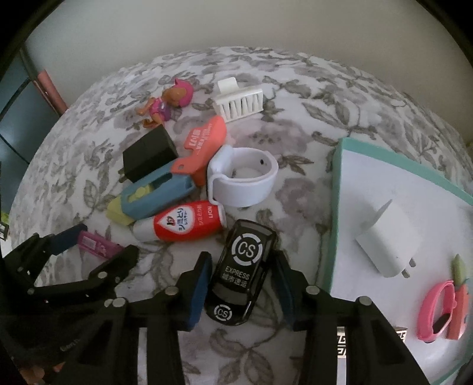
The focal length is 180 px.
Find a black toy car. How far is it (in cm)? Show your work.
Position in the image: (240, 273)
Endpoints: (217, 264), (263, 282)
Apparent size = √((263 − 217)² + (282 − 264)²) = 49 px
Real size ≈ 3.0 cm
Distance = focal length × real size / apparent size = 180 × 3.0 / 49 = 11.0 cm
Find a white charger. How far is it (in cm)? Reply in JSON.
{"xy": [390, 240], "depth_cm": 8.9}
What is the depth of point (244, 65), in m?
0.244
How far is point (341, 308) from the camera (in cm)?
6.6
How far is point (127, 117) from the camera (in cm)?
21.5
